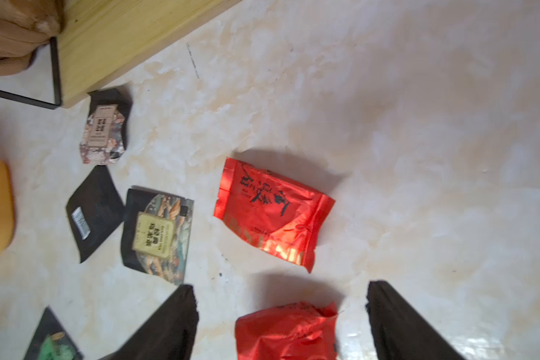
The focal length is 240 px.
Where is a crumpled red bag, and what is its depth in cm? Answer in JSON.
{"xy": [286, 340], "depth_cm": 17.0}
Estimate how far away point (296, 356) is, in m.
0.174
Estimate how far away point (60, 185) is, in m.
0.330
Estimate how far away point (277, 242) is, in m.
0.187
